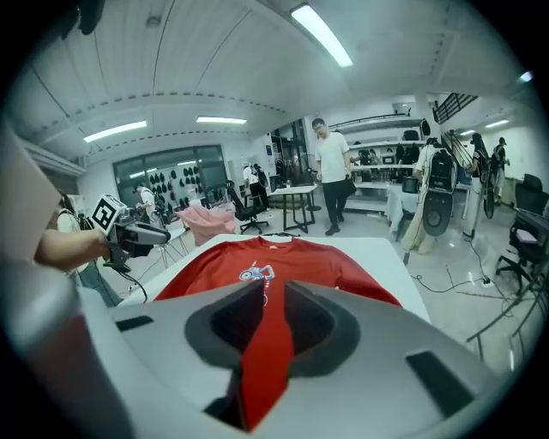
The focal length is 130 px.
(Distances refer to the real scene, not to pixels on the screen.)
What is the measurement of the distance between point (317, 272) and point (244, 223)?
2870 mm

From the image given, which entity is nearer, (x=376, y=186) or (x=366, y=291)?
(x=366, y=291)

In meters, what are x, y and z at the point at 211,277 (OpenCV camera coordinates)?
(-0.186, 0.181, 0.348)

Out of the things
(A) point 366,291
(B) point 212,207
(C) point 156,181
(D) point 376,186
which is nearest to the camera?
(A) point 366,291

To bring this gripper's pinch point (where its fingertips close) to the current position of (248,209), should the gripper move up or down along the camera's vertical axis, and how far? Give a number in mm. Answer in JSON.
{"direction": "up", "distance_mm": 206}

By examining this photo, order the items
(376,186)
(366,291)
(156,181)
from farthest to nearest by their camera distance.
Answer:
(156,181)
(376,186)
(366,291)

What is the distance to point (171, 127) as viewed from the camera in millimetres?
2390

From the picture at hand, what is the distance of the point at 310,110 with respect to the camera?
2.920 metres

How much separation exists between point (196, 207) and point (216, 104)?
2092 millimetres

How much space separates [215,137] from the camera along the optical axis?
3.790 m

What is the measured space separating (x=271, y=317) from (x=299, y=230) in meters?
2.177

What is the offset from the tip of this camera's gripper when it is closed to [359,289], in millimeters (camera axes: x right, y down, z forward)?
(188, 97, 113)

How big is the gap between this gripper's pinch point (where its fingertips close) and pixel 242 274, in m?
0.289

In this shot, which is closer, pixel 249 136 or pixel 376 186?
pixel 376 186

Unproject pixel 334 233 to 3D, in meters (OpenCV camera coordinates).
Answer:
(1.021, 0.269, 2.011)

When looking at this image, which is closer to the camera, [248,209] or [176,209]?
[248,209]

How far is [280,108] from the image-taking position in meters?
2.890

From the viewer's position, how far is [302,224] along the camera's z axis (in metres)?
2.445

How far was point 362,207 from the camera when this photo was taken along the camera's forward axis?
244.5 centimetres

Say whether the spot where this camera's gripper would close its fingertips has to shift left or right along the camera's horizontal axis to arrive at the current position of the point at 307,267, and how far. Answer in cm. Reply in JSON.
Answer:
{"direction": "right", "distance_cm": 10.1}

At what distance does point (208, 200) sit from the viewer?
13.800ft

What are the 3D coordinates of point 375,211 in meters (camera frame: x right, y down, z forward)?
(2.266, -0.135, 2.437)

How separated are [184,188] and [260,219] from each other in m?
2.742

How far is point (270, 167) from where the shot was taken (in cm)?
553.5

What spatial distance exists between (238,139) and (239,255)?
16.931 feet

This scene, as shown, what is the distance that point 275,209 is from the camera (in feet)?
12.951

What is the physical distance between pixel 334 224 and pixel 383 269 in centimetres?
191.7
